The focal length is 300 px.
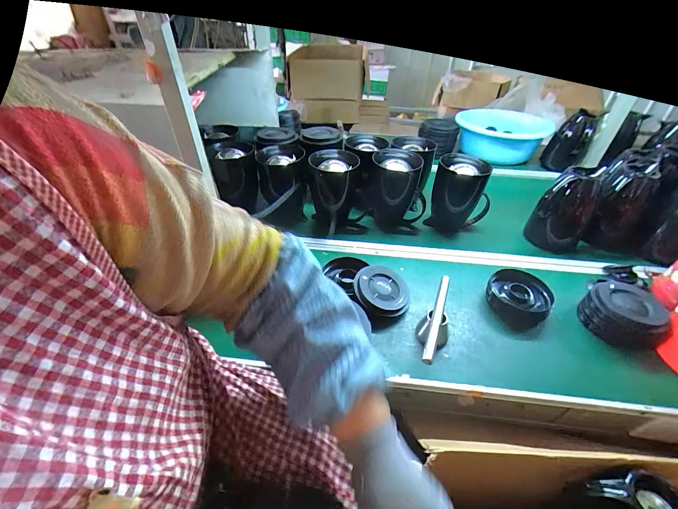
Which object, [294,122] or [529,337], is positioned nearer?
[529,337]

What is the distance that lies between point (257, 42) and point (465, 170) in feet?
2.29

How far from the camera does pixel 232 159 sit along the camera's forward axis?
0.84 meters

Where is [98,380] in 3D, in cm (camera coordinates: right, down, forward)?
(-14.7, 7.7, 18.4)

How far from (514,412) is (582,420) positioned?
0.12 metres

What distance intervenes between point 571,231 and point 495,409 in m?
0.53

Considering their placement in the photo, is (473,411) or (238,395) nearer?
(238,395)

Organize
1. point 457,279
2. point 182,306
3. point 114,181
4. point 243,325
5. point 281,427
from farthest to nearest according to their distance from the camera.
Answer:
point 457,279 > point 281,427 > point 243,325 > point 182,306 > point 114,181

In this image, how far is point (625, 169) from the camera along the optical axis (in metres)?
0.79

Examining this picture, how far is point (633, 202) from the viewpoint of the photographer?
2.634 ft

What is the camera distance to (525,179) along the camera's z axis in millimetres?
1124

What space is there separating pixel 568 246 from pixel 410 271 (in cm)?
47.2

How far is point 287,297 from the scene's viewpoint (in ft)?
0.97

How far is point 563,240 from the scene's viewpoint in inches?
32.43

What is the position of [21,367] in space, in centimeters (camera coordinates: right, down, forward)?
(-16.3, 5.8, 15.4)

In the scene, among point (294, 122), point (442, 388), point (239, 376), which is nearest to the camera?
point (239, 376)

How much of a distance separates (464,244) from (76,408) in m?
0.88

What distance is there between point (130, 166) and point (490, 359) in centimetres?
59.6

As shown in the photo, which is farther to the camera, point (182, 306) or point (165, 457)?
point (182, 306)

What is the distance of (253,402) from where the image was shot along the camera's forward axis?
14.87 inches

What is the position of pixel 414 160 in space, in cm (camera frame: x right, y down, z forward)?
(20.3, -25.4, 81.0)

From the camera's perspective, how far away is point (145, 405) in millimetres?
207

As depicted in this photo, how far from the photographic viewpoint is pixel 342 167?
0.77 metres
